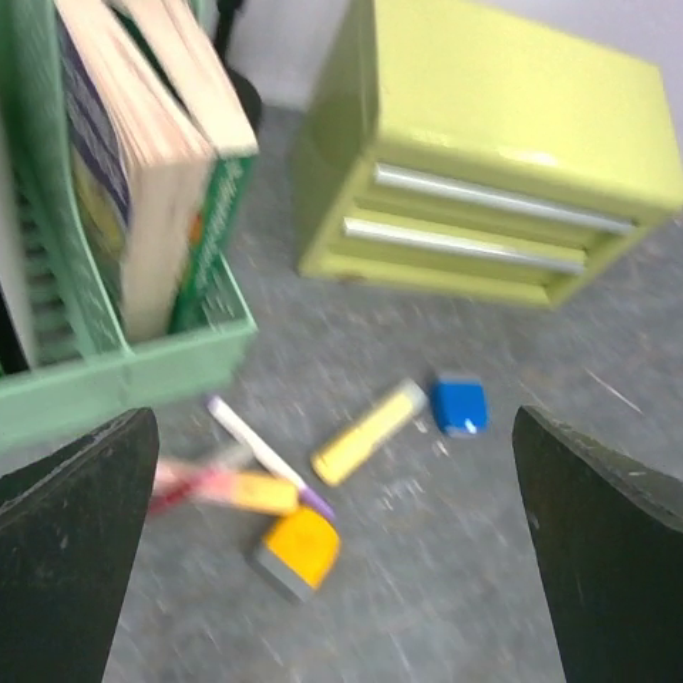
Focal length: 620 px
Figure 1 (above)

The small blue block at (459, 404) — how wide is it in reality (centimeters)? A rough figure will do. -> 5cm
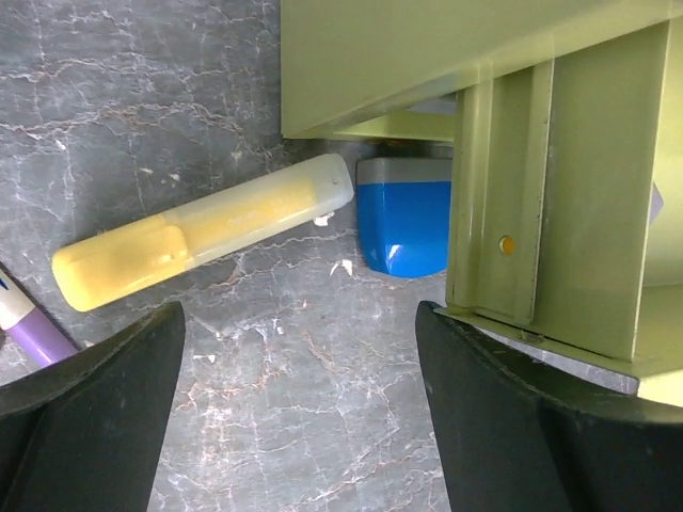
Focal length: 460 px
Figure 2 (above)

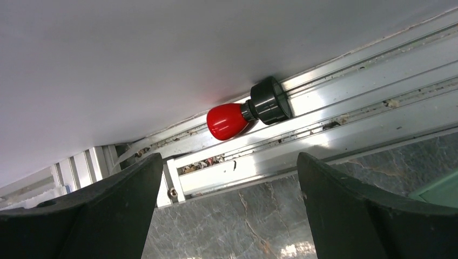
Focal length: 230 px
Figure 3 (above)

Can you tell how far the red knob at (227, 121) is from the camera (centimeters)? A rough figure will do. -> 22cm
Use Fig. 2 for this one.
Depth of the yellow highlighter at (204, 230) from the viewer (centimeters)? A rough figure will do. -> 17cm
